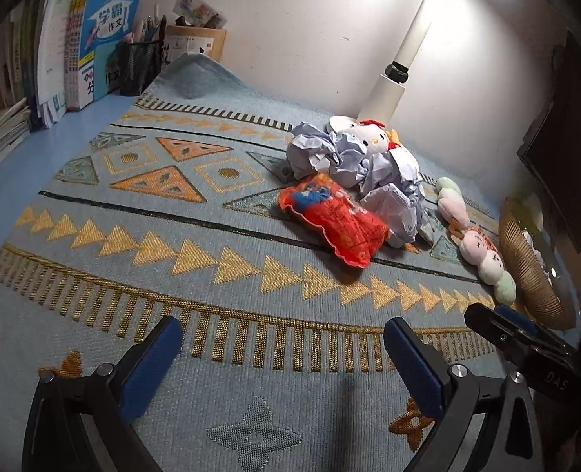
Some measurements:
How far is pixel (100, 216) from where the picture was taken (inches)?
Answer:
5.1
By what amount is pixel (347, 98) deeper than pixel (374, 260) (inches)?
Answer:
7.3
Determine whether pixel (342, 318) is positioned at a distance of less than 9in from the camera. True or false?
Answer:
True
Tell me the distance from the viewpoint to pixel (283, 173). Use inches.
Answer:
8.6
